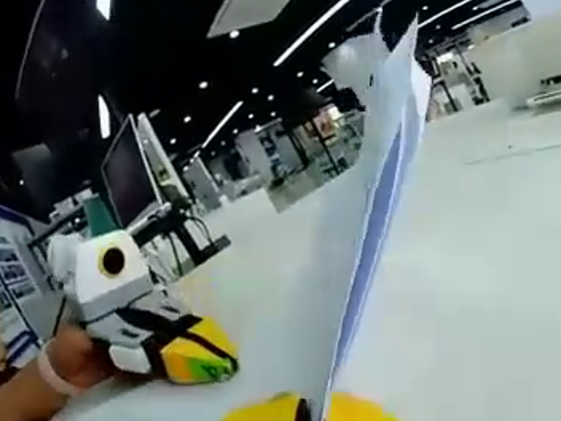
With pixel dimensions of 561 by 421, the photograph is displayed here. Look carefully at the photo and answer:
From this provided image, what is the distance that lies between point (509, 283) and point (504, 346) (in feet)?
0.15

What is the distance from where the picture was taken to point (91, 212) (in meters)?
1.45

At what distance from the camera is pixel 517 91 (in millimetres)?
504

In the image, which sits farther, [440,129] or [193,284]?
[440,129]

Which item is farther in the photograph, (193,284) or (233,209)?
(233,209)

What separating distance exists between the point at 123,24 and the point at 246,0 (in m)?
1.23

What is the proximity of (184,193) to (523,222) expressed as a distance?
3502 mm

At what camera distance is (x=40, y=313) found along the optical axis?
304.8 centimetres

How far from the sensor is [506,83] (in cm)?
50.8

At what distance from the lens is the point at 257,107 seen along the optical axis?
5112mm

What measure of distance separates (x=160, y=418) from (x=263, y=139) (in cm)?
510.0

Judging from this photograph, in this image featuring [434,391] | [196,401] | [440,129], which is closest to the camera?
[434,391]

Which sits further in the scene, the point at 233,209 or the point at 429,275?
the point at 233,209

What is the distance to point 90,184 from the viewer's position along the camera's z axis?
1568 mm

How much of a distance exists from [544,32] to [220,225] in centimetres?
196.4

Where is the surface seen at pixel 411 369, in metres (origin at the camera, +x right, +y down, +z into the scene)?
(0.056, 0.068, 0.125)

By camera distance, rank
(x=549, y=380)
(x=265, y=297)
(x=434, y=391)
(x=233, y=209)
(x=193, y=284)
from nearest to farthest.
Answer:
(x=549, y=380), (x=434, y=391), (x=265, y=297), (x=193, y=284), (x=233, y=209)

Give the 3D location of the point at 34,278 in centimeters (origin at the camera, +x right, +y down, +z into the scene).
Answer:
(-333.6, 79.8, 355.2)

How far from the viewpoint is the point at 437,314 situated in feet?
0.49

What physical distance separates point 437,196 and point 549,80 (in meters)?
0.44

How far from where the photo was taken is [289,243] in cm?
45.5

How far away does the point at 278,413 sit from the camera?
3.49 inches

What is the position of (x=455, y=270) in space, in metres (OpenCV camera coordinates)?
(0.103, 0.034, 0.177)
